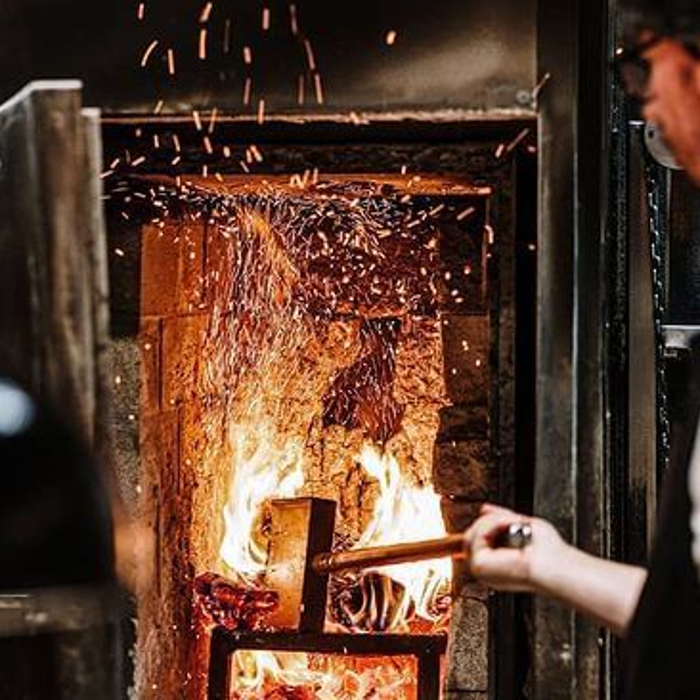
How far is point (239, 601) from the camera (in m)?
5.293
